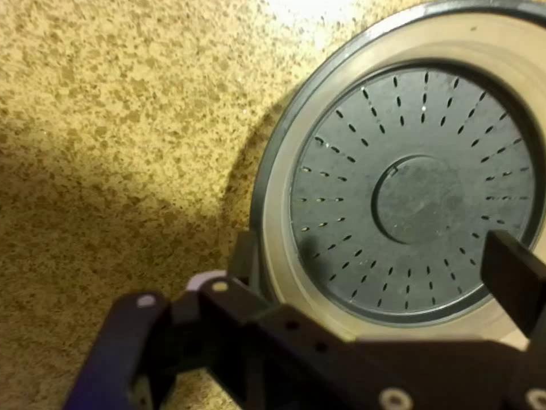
Quick sanity check: pixel <38, 21> more than 12cm out from the camera?
=> Yes.
Quick sanity check: pixel <369, 328> more than 20cm out from the camera?
=> Yes.
Quick sanity check: pixel <327, 124> more than 40cm out from the camera?
=> No.
Quick sanity check: pixel <420, 308> more than 50cm out from the camera?
=> No.
Quick sanity check: pixel <65, 309> more than 55cm out from the camera?
=> No.
Quick sanity check: pixel <12, 307> more than 60cm out from the camera?
=> No.
Could you tell me how far apart pixel <327, 124> and pixel <450, 329> really are in centimeters?
=> 20.4
